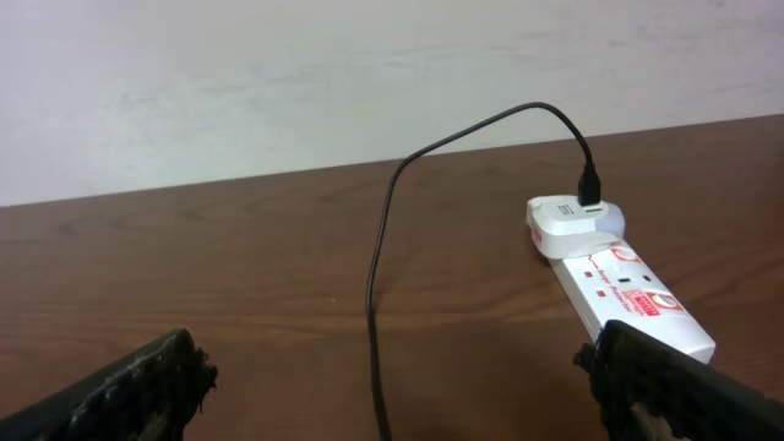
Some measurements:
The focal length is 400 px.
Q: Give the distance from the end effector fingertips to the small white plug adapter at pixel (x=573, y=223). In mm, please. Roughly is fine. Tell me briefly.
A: Estimated at 269 millimeters.
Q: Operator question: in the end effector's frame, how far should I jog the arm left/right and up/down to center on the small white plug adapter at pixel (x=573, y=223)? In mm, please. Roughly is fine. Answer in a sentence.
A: Shift 147 millimeters to the right and 64 millimeters down.
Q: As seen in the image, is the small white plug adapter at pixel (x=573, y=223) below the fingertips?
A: No.
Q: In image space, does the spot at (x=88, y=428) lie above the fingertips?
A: No.
